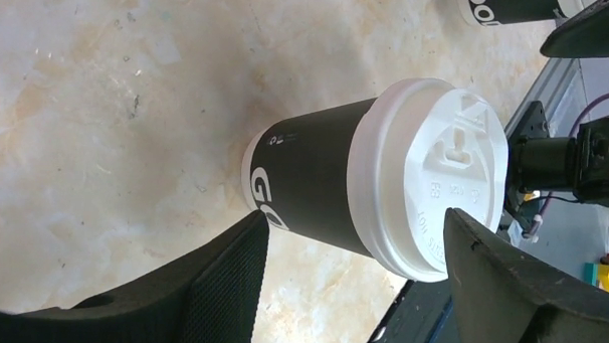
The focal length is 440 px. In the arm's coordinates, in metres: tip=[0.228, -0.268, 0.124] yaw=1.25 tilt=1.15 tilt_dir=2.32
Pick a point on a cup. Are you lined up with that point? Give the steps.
Cup: pixel (325, 179)
Going straight down, the gripper lands at: (198, 209)
Error right in the image: about 0.015 m
Error up in the image: about 0.015 m
Image right, in the arm's axes = (cos(yaw), sin(yaw)) = (cos(1.25), sin(1.25)) = (0.315, 0.949)
Image up, in the arm's axes = (-sin(yaw), cos(yaw)) = (-0.949, 0.315)
Move = error right * image right + error up * image up = 0.015 * (0.315, 0.949) + 0.015 * (-0.949, 0.315) = (-0.010, 0.019) m
New position = tip + move = (0.228, -0.268) + (-0.010, 0.019) = (0.218, -0.249) m
Distance to move = sqrt((-0.010)^2 + 0.019^2) = 0.021 m
Lined up (within 0.02 m)? 0.021 >= 0.02, so no
